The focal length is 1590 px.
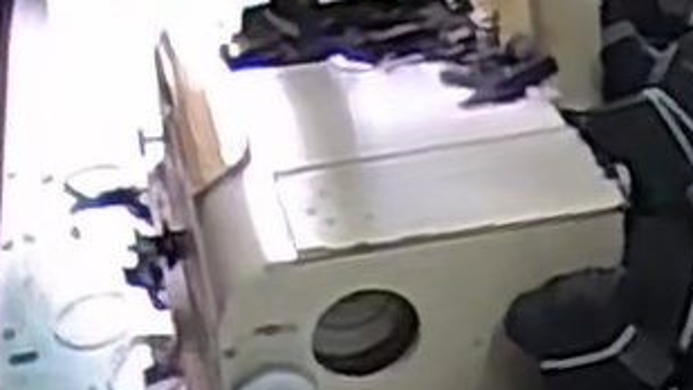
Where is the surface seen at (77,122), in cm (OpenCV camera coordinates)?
(-20.1, -5.5, 119.7)

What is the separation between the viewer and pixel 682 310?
81.2 centimetres

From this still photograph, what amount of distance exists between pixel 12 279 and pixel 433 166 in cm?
33.9

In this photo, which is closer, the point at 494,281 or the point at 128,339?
the point at 494,281

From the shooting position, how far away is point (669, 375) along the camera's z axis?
81.1 centimetres

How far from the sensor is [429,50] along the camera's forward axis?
97.9cm

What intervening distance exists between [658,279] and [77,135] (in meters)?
0.523

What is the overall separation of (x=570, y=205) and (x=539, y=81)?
124 mm

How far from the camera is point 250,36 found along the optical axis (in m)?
1.002

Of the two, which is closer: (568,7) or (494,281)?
(494,281)

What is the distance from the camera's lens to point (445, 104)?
939mm

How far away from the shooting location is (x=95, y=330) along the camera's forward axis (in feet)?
3.289

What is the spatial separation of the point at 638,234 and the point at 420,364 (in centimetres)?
13.4

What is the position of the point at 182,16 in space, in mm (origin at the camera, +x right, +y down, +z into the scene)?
(-144, -158, 1404)

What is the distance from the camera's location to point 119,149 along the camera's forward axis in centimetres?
116.3

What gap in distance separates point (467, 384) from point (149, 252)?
0.279m

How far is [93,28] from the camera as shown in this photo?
1403mm

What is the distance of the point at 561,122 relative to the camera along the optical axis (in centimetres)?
90.6

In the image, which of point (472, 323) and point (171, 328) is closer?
point (472, 323)

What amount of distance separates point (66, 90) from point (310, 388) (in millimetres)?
509

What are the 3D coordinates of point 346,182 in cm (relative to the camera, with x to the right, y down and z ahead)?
(0.0, -0.7, 86.6)
